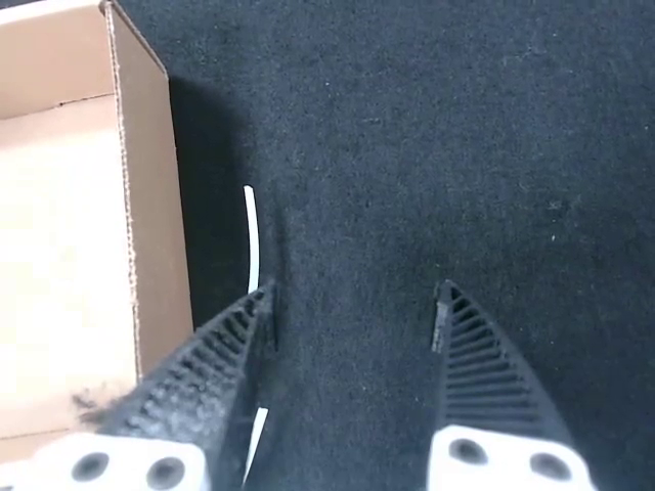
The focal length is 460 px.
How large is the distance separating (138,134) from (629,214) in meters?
0.176

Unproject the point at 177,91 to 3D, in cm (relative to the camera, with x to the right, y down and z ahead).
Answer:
(-6.2, -6.4, 20.2)

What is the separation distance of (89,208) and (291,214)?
84 millimetres

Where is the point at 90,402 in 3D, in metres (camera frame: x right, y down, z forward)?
(-0.088, 0.062, 0.178)

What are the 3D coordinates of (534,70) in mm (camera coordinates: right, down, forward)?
(85, -67, 185)

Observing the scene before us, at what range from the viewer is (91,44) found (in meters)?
0.168

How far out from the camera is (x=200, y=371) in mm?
96

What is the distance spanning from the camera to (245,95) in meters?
0.198

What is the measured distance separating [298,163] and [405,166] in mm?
43

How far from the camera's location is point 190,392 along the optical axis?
0.091 meters

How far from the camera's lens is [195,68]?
20.3 cm

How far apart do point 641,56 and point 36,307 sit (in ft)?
0.852

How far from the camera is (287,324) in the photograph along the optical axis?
0.177 meters

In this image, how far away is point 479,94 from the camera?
18.6cm

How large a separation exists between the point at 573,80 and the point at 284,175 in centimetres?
12.0

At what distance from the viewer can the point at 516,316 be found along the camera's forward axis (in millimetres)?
168

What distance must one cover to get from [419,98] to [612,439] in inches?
5.57

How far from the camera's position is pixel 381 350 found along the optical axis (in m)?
0.171

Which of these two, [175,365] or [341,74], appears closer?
[175,365]
